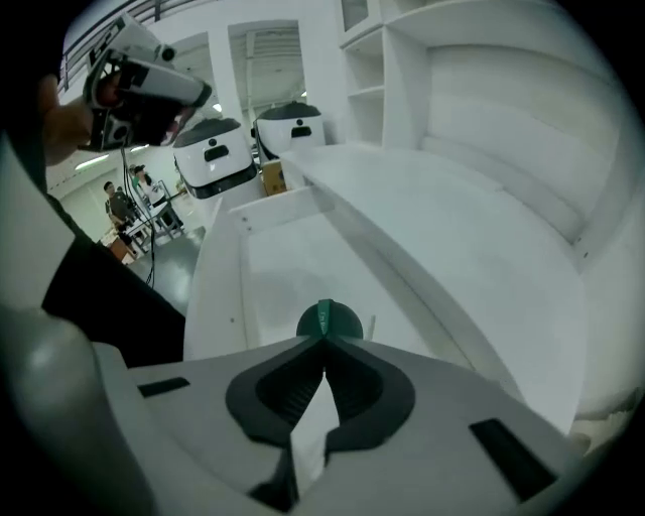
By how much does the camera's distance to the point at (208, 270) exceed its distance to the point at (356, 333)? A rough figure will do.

0.05 m

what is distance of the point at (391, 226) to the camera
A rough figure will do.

0.16 m

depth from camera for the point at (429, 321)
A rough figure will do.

0.20 m

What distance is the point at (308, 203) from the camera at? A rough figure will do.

0.40 m

